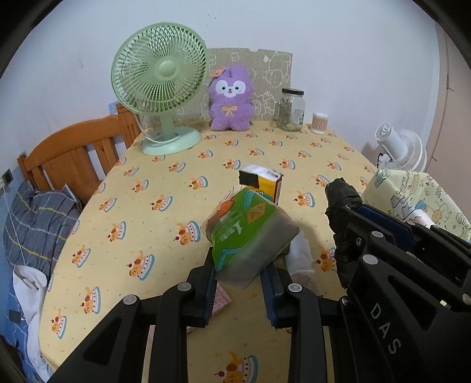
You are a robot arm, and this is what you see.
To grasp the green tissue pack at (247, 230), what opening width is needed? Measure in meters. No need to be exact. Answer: About 0.05 m.
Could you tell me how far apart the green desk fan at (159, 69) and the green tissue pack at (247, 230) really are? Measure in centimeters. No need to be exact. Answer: About 34 cm.
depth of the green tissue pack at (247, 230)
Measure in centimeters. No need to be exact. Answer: About 10 cm.
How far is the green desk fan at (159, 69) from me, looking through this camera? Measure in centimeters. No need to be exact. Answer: About 25 cm.
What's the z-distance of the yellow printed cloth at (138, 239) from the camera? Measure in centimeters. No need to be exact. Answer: About 22 cm.
